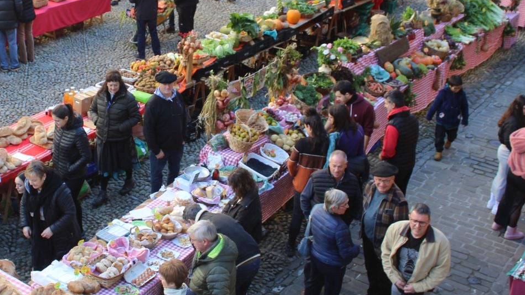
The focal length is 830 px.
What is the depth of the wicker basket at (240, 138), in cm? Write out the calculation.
Opposite edges: (228, 128), (252, 145)
Actual size ≈ 29.3 cm
Size in the image = √((252 - 228)² + (145 - 128)²) = 29 px
Depth = focal length × actual size / size in the image = 830 × 29.3 / 29 = 838.6 cm
